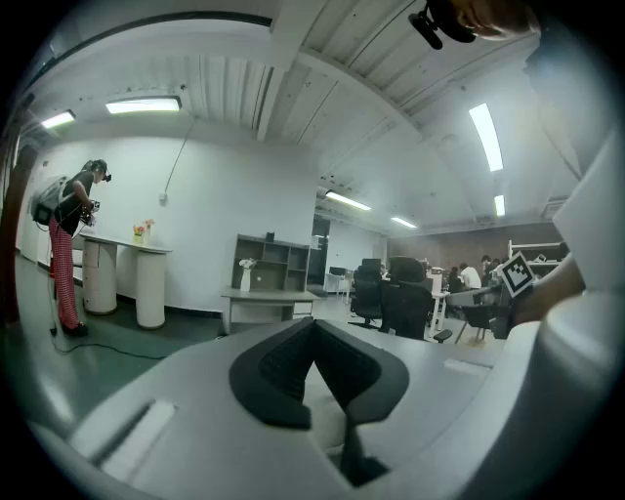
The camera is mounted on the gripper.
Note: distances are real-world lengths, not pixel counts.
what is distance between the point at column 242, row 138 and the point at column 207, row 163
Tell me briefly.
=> Around 0.66 meters, point to point.
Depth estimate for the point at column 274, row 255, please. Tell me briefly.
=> Around 1.93 meters.
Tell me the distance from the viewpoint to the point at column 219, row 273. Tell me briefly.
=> Depth: 1.63 meters.
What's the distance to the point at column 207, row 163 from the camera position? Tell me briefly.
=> Close to 1.57 meters.
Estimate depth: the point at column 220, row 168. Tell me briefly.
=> Roughly 1.65 meters.
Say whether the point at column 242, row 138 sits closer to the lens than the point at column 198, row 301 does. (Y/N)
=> N
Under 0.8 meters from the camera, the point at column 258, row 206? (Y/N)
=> N
